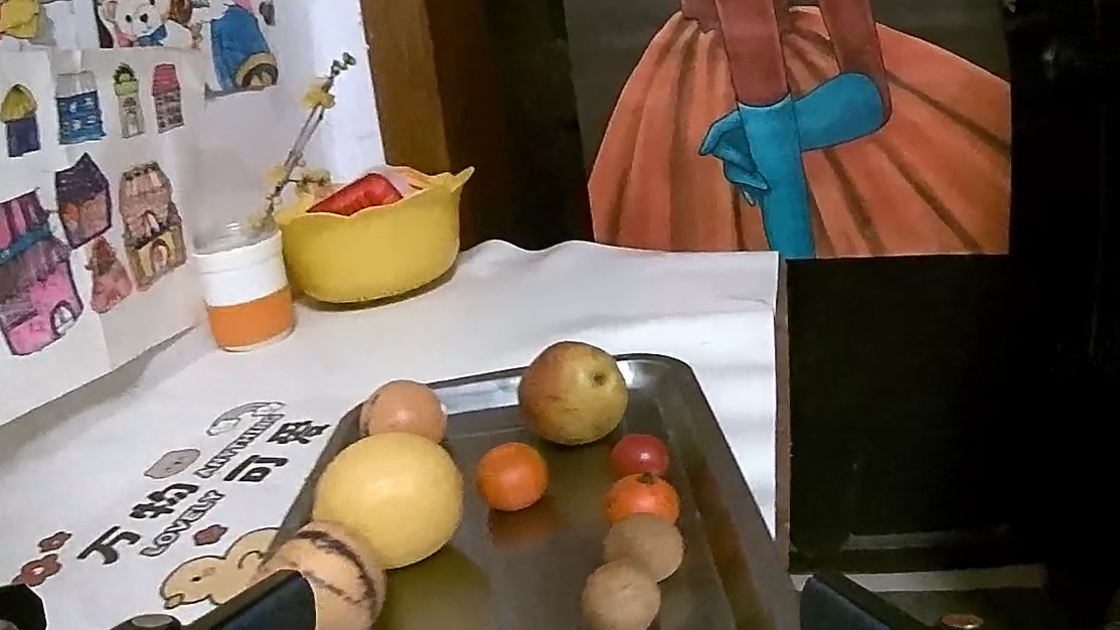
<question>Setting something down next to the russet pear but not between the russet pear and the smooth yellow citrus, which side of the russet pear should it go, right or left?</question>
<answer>right</answer>
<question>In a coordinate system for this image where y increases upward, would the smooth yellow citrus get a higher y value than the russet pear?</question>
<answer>no</answer>
